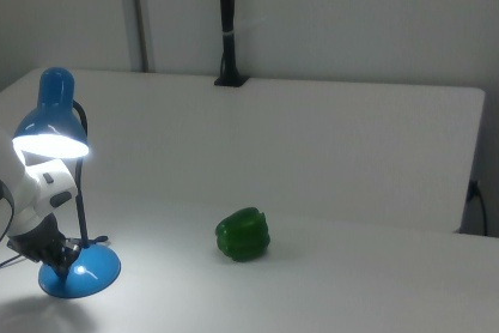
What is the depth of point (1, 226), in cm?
91.4
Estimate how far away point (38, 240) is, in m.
1.04
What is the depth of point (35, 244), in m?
1.05
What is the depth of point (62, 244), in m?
1.08
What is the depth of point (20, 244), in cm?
104.8
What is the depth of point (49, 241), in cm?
106.0
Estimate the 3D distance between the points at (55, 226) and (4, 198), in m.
0.17
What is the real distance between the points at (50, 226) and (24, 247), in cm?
4.9
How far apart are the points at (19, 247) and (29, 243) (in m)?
0.02
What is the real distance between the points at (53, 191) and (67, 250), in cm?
13.1
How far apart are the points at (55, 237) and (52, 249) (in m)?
0.03
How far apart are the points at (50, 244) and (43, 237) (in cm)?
3.8
